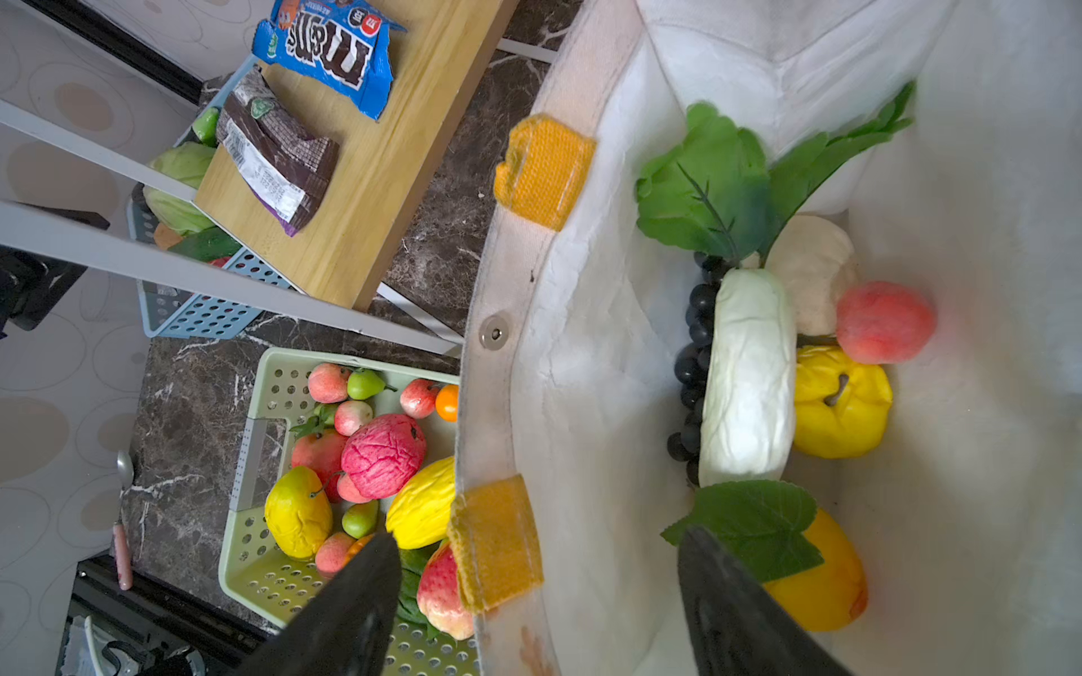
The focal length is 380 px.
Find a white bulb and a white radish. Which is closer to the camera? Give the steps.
White bulb: at (811, 281), depth ≈ 22.1 cm
White radish: at (745, 373), depth ≈ 18.7 cm
Depths: 18.7 < 22.1
Closer to the camera: white radish
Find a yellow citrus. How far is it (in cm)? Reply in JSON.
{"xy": [839, 405], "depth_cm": 21.3}
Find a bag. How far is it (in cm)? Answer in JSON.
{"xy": [585, 350], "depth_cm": 20.8}
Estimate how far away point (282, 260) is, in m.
0.25
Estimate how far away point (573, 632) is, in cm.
14.8
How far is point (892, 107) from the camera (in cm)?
17.6
